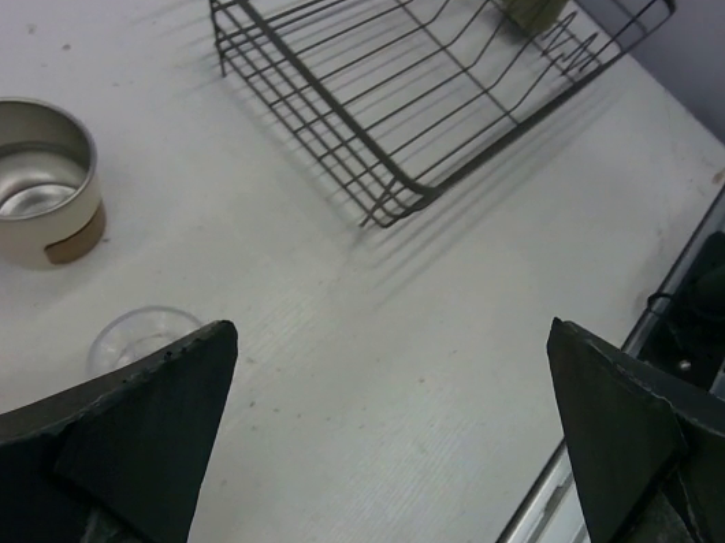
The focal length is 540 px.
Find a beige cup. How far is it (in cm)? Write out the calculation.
Pixel: (34, 192)
Opposite edges: (37, 101), (37, 267)
Apparent size = 267 − 101 = 166 px
Real size ≈ 10.0 cm
Distance = focal length × real size ÷ apparent size = 540 × 10.0 ÷ 166 = 32.5 cm
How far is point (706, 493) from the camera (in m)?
0.080
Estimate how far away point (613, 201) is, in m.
0.553
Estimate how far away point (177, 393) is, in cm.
11.6
